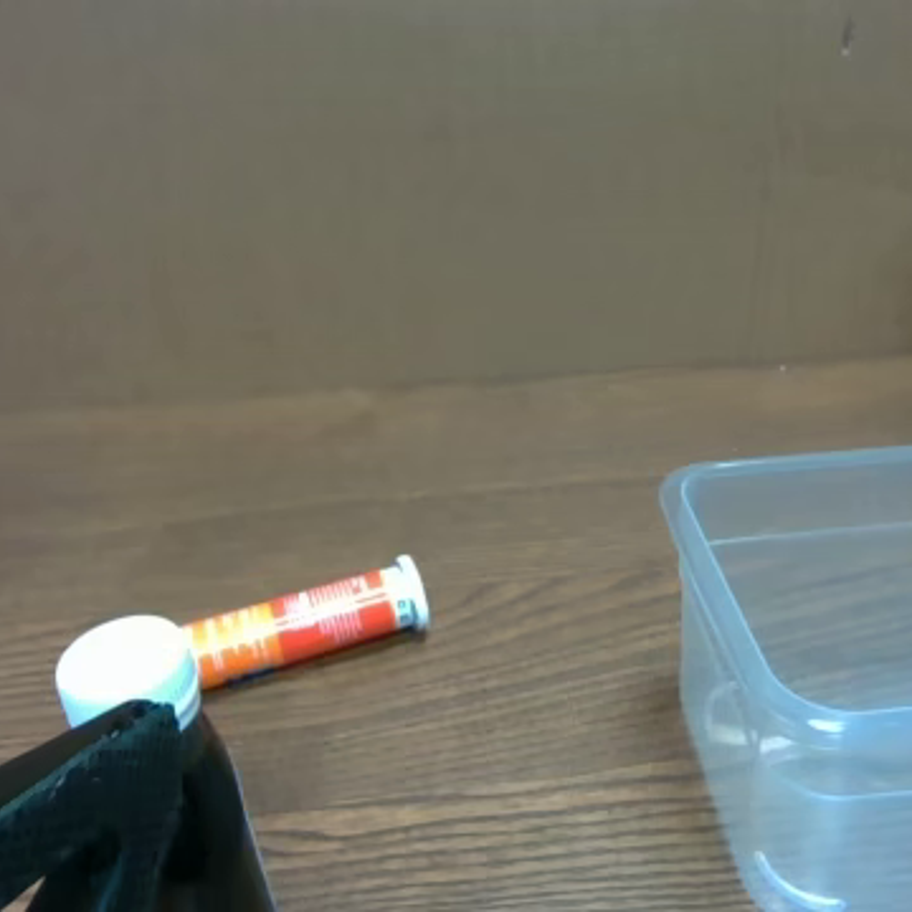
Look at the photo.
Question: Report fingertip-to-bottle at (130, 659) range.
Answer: Approx. 14.8 centimeters.

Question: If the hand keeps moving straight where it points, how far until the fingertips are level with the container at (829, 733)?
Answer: Approx. 7.9 centimeters.

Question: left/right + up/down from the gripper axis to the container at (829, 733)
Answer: Right by 6.3 centimeters, down by 7.5 centimeters.

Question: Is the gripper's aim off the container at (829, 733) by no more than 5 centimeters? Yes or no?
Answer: No.

